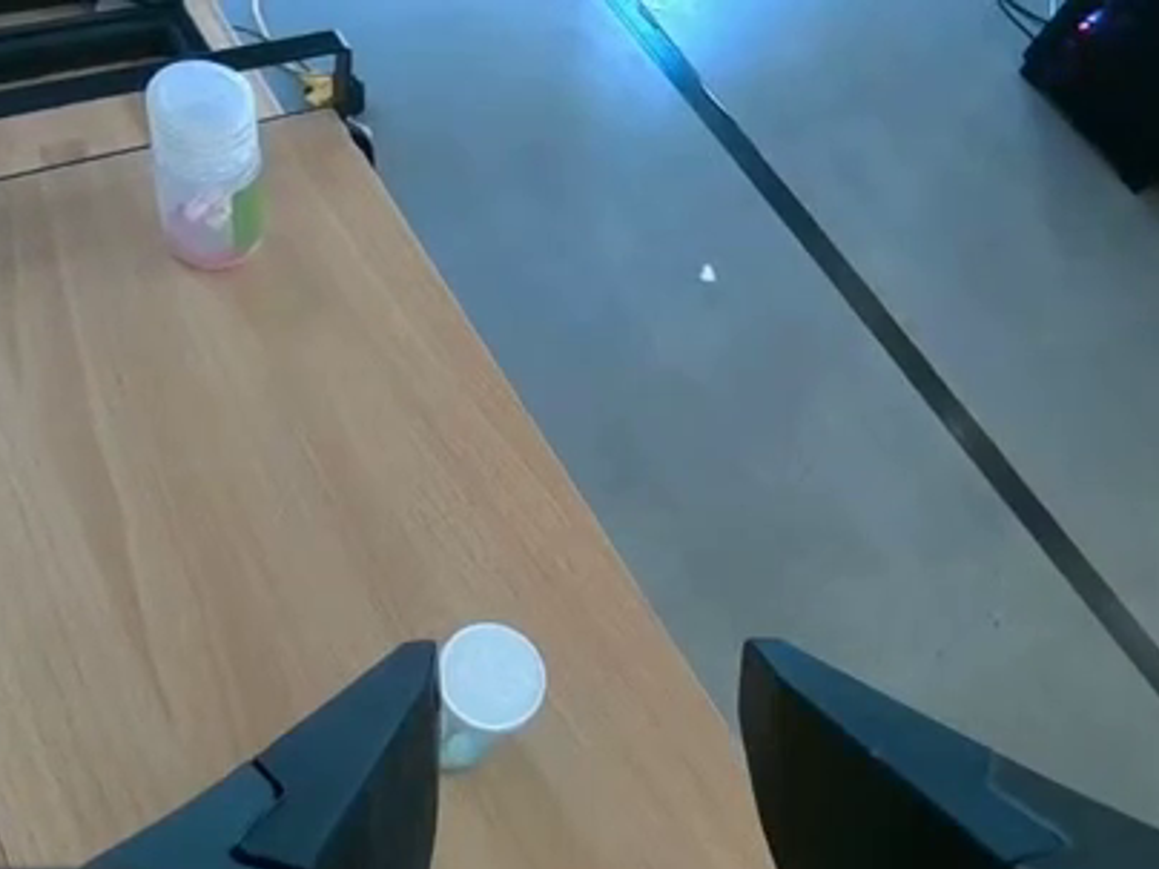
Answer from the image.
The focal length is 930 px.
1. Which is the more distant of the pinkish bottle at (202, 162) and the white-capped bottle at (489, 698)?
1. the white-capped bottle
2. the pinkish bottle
2
